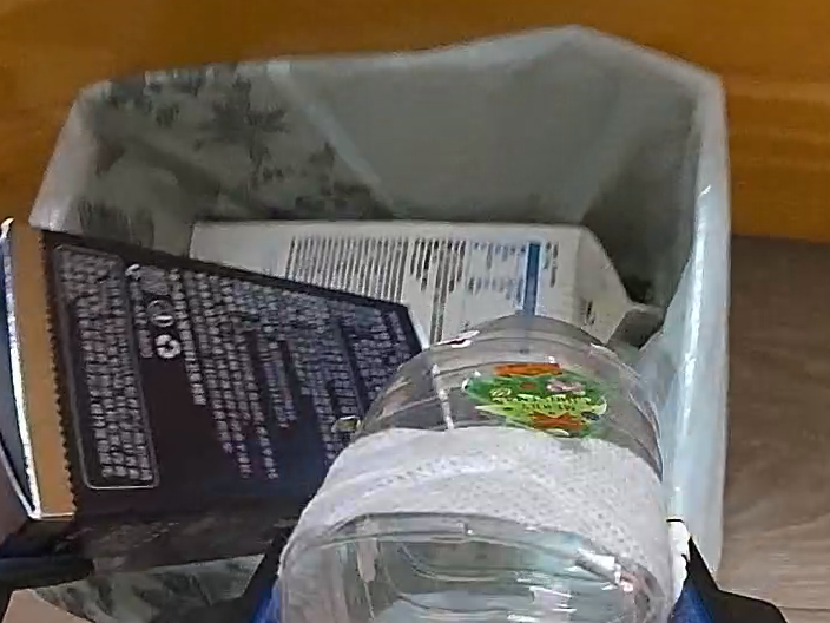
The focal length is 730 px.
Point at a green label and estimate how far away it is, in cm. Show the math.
Pixel: (548, 398)
Edges: (469, 379), (606, 410)
Size in the image = sqrt((606 - 469)**2 + (410 - 379)**2) = 140 px
Real size ~ 2.3 cm
Distance = focal length * real size / size in the image = 730 * 2.3 / 140 = 12.0 cm
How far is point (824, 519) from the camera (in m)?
0.348
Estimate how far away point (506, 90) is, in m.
0.239
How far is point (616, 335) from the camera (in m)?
0.304
